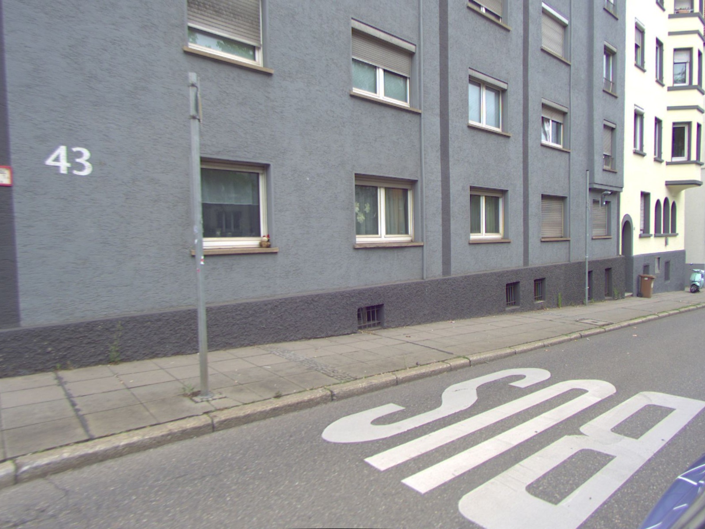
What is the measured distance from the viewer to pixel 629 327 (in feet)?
34.2

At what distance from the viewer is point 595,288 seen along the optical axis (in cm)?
1533

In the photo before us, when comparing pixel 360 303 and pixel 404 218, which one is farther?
pixel 404 218

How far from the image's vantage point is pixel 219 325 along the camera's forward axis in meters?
6.12

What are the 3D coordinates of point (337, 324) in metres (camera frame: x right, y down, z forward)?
(-0.26, 1.00, 7.63)

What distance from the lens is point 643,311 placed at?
505 inches

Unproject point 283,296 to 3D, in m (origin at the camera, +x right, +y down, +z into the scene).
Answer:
(-1.10, 0.49, 6.86)

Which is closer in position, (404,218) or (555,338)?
(555,338)

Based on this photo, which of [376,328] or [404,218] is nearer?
[376,328]

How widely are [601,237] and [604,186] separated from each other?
1.75m

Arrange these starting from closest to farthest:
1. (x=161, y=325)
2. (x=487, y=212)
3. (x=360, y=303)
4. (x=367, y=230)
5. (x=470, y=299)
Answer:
(x=161, y=325) < (x=360, y=303) < (x=367, y=230) < (x=470, y=299) < (x=487, y=212)

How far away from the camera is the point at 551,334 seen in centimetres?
848

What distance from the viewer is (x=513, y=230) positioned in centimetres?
1168

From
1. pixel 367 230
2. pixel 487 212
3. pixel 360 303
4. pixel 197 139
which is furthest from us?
pixel 487 212

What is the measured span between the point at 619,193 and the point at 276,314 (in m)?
15.2

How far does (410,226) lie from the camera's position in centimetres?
925

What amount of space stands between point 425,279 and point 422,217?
1.24 meters

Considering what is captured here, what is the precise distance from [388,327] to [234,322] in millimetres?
3134

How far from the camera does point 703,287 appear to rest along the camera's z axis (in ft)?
79.8

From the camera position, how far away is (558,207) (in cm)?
1366

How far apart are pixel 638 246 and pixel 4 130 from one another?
20.8 m

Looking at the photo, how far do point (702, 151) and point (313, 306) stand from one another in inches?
927

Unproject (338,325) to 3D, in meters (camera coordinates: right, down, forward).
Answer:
(-0.26, 1.02, 7.61)
